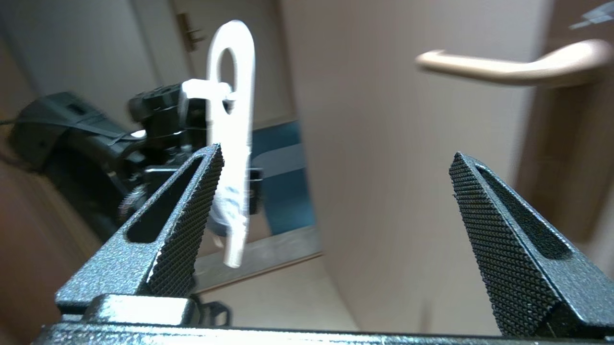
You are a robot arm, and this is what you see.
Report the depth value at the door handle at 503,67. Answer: 244 mm from the camera.
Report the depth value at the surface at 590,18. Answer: 216 mm from the camera.
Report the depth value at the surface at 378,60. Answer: 516 mm from the camera.
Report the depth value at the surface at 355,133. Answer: 701 mm from the camera.
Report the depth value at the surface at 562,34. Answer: 237 mm from the camera.
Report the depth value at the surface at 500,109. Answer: 322 mm from the camera.
